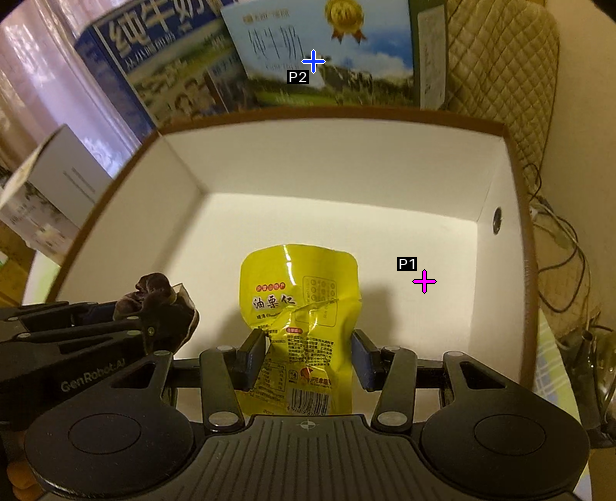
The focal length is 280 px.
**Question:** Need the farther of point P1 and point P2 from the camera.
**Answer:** Point P2

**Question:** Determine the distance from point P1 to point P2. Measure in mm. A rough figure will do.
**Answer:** 282 mm

